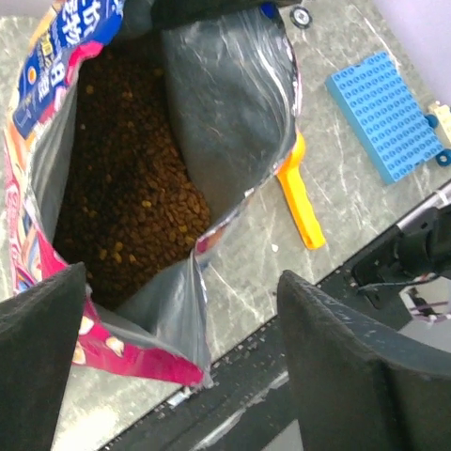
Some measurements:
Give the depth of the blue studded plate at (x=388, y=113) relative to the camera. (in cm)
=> I'd say 64.2 cm.
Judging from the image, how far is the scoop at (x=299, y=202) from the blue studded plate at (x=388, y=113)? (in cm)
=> Close to 24.4 cm.
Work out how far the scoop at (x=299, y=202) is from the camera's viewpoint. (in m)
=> I'd say 0.546 m.
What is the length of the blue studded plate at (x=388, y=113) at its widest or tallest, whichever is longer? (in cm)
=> It's about 18.9 cm long.
